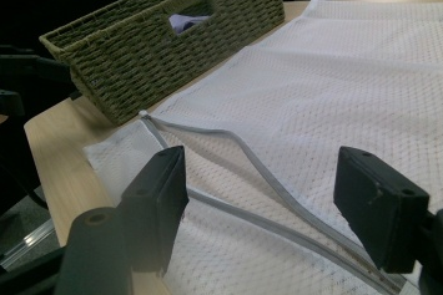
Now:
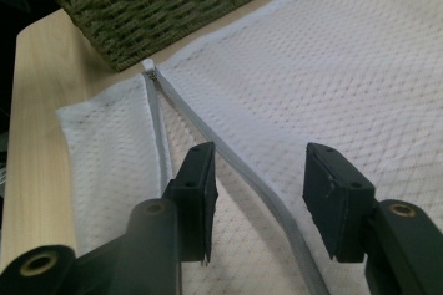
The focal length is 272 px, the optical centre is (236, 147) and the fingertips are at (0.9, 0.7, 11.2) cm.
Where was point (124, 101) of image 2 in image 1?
[130, 136]
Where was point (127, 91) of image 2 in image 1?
[131, 129]
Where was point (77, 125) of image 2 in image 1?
[98, 155]
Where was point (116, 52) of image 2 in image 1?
[118, 112]
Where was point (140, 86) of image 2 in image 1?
[140, 125]
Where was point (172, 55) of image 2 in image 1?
[157, 107]
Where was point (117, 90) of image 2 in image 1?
[123, 130]
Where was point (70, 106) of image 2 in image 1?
[90, 145]
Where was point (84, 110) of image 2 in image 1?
[101, 146]
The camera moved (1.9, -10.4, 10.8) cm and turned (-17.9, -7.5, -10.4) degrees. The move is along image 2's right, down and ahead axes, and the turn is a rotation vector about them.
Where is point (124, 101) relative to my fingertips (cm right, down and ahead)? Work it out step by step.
Same point in image 1: (130, 136)
Lens distortion: small
Without the rotation = (130, 136) rotated by (17.9, 7.5, 10.4) degrees = (175, 33)
Parallax in y = 33 - 101 = -68 px
Pixels from centre = 33 - 147 = -114 px
Depth = (focal length * move down - pixels from centre * move ahead) / parallax = (272 * (-10.4) - (-114) * 10.8) / (-68) = (-2828.8 - (-1231.2)) / (-68) = -1597.6 / (-68) = 23.5 cm
Right of the camera = (x - centre x) * depth / focal length = (124 - 236) * 23.5 / 272 = -9.7 cm
Down from the camera = (y - centre y) * depth / focal length = (101 - 147) * 23.5 / 272 = -4.0 cm
Offset = (right, down, depth) - fingertips = (-9.7, -4.0, 23.5) - (0.9, 0.7, 11.2) = (-10.6, -4.7, 12.3) cm
Would closing now pinch that exact spot? no
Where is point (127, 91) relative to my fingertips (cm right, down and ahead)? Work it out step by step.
Same point in image 1: (131, 129)
Lens distortion: small
Without the rotation = (131, 129) rotated by (17.9, 7.5, 10.4) degrees = (176, 25)
Parallax in y = 25 - 91 = -66 px
Pixels from centre = 25 - 147 = -122 px
Depth = (focal length * move down - pixels from centre * move ahead) / parallax = (272 * (-10.4) - (-122) * 10.8) / (-66) = (-2828.8 - (-1317.6)) / (-66) = -1511.2 / (-66) = 22.9 cm
Right of the camera = (x - centre x) * depth / focal length = (127 - 236) * 22.9 / 272 = -9.2 cm
Down from the camera = (y - centre y) * depth / focal length = (91 - 147) * 22.9 / 272 = -4.7 cm
Offset = (right, down, depth) - fingertips = (-9.2, -4.7, 22.9) - (0.9, 0.7, 11.2) = (-10.1, -5.4, 11.7) cm
Would closing now pinch that exact spot? no
